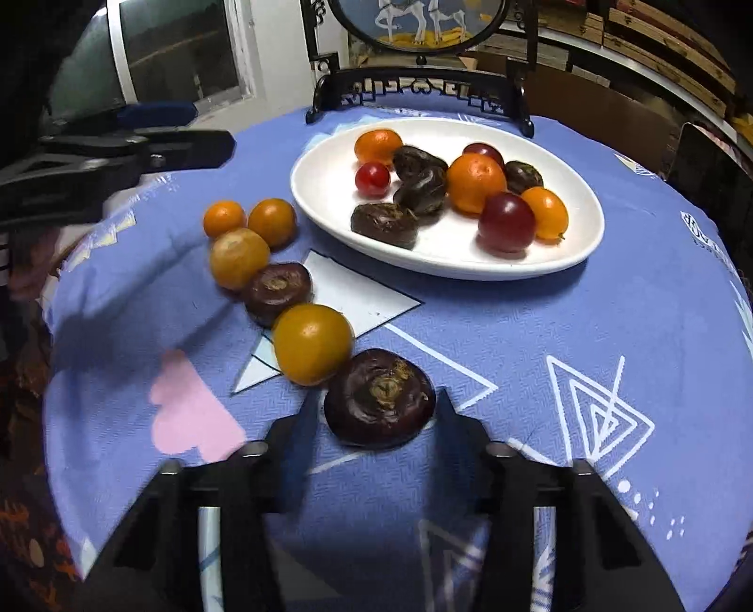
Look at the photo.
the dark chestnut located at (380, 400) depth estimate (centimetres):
11
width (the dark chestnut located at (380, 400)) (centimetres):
4
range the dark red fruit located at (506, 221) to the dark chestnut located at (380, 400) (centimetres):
12
